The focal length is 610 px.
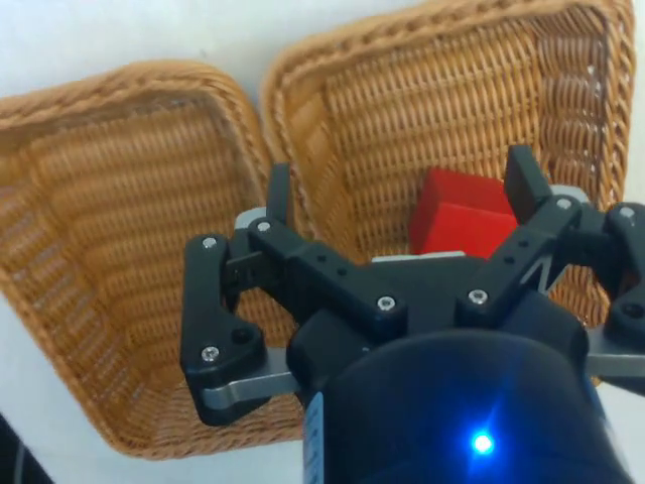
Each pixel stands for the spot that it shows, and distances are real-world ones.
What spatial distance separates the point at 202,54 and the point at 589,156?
0.237 meters

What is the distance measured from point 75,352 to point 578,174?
363 mm

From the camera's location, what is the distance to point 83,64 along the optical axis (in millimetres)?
378

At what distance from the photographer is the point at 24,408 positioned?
56.1 centimetres

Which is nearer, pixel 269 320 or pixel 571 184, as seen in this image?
pixel 571 184

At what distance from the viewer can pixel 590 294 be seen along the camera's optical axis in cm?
41.1

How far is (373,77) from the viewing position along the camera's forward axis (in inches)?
14.42

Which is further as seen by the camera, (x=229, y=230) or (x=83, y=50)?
(x=229, y=230)

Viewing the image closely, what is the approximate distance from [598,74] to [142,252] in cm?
31.7

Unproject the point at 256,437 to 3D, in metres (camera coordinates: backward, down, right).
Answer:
(-0.478, 0.143, -0.053)

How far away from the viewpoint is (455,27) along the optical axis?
0.300 meters

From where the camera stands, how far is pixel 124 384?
49.4 cm

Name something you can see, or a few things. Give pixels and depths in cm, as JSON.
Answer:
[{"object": "cube", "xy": [459, 216], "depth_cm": 35.8}]

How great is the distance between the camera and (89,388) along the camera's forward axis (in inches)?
18.17

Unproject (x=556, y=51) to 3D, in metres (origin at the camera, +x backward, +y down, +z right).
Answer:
(-0.348, -0.113, 0.131)

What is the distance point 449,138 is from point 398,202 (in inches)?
2.12

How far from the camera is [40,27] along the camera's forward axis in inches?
14.42

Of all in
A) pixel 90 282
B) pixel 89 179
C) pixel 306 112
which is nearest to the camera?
pixel 306 112
